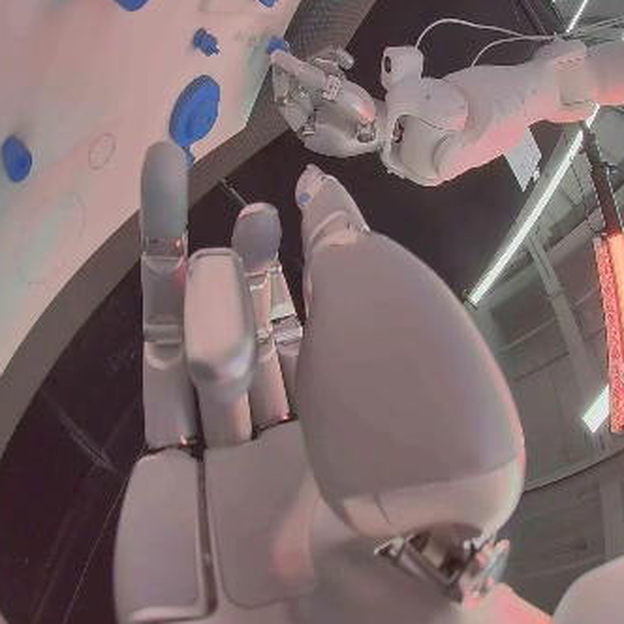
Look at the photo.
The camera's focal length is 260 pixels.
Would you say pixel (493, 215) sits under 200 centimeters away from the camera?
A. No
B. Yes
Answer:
B.
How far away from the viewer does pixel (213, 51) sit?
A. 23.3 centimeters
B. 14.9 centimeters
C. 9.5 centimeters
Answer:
B.
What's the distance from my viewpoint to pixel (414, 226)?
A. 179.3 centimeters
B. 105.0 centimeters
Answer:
B.
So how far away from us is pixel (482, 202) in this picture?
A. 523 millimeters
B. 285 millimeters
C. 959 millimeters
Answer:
C.
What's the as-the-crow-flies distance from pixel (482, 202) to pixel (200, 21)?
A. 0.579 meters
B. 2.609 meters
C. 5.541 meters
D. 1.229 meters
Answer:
D.
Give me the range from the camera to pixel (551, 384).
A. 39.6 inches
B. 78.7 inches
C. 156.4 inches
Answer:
B.
